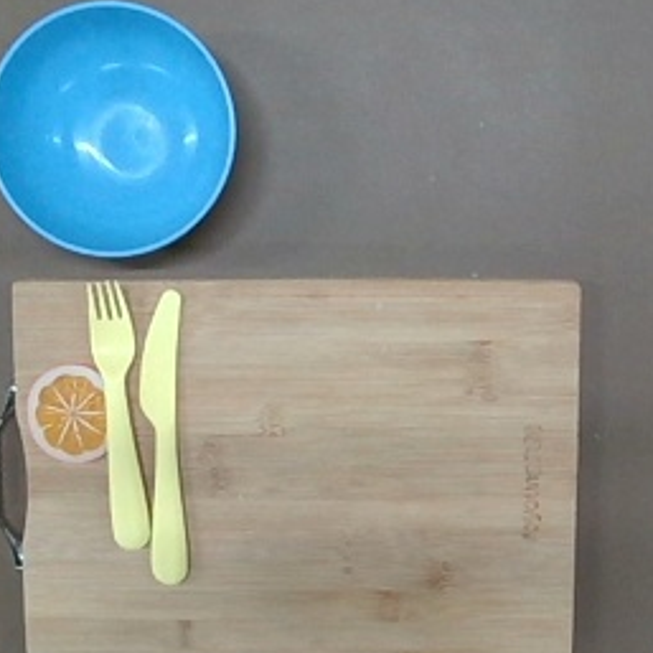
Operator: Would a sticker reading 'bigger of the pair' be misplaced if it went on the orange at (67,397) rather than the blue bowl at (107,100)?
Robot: yes
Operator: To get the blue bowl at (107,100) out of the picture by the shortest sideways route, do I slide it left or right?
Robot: left
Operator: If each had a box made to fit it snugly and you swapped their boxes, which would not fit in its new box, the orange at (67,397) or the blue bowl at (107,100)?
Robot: the blue bowl
